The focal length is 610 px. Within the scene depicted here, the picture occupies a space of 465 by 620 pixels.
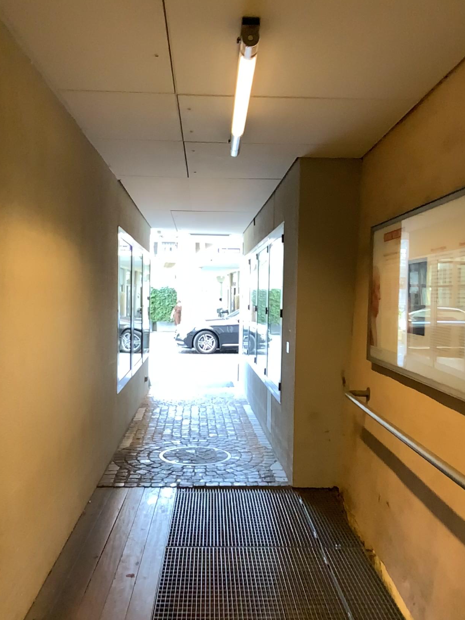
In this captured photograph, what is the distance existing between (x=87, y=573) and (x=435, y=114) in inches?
118

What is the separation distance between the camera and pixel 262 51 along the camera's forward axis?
8.53ft

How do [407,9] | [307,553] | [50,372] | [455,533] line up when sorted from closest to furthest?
[407,9]
[455,533]
[50,372]
[307,553]

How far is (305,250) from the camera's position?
15.8 ft

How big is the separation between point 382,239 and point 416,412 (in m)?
1.23

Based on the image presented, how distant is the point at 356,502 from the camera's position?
4076 millimetres

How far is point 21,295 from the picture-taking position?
2.69 meters

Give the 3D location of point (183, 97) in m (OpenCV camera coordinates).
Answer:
(-0.26, -1.12, 3.23)

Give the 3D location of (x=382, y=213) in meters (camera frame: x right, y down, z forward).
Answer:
(0.98, -0.63, 4.00)

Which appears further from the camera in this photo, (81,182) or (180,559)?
(81,182)

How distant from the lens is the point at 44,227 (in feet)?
10.1

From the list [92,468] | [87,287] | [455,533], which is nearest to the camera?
[455,533]

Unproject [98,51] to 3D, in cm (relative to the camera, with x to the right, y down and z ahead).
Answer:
(-59, -113, 268)

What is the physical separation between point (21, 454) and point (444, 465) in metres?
1.86

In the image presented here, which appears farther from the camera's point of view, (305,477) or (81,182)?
(305,477)

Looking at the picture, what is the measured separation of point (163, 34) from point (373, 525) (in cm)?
294

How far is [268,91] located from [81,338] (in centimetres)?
198

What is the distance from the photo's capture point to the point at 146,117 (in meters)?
3.60

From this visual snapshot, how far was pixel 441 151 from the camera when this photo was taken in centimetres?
294

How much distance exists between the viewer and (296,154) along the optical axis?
4.62m

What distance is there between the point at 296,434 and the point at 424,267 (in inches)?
83.9

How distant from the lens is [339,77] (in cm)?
291

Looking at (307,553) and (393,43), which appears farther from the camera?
(307,553)
